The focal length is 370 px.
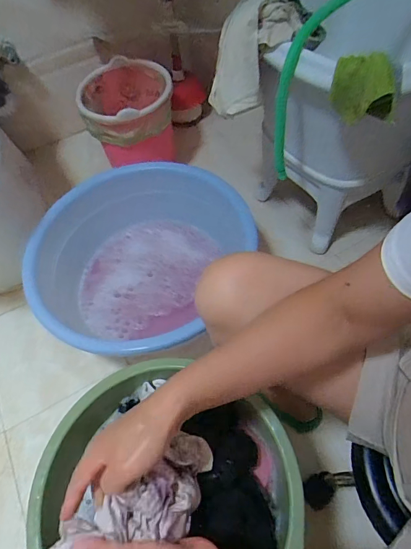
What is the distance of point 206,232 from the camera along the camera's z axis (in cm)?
101.7

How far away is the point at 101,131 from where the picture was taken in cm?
100.1

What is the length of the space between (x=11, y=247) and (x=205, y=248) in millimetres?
565

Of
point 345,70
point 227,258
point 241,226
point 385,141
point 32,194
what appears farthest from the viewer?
point 32,194

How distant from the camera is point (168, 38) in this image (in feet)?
3.671

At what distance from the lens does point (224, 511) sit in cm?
43.2

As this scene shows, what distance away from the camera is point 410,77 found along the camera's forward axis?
573 mm

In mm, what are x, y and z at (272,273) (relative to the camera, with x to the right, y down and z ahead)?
(85, -1, 473)

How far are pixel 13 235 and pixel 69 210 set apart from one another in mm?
260

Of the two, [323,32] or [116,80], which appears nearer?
[323,32]

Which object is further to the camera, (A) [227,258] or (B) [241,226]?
(B) [241,226]

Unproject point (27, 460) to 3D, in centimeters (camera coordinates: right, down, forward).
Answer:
(-37.0, 38.6, 77.8)

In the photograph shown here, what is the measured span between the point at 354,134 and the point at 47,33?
3.176 feet

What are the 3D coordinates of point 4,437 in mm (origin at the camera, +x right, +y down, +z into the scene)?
(-433, 351, 806)

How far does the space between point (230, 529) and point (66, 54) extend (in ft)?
4.183

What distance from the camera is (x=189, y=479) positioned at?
1.343 feet

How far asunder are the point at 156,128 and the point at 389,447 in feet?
3.077

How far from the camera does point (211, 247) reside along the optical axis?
39.40 inches

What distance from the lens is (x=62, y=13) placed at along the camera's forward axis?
1.105 meters

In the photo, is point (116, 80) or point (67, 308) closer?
point (67, 308)

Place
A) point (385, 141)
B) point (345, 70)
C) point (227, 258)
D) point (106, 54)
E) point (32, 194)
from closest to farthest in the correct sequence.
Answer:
point (227, 258), point (345, 70), point (385, 141), point (32, 194), point (106, 54)

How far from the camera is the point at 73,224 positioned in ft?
3.088

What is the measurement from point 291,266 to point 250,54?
16.79 inches
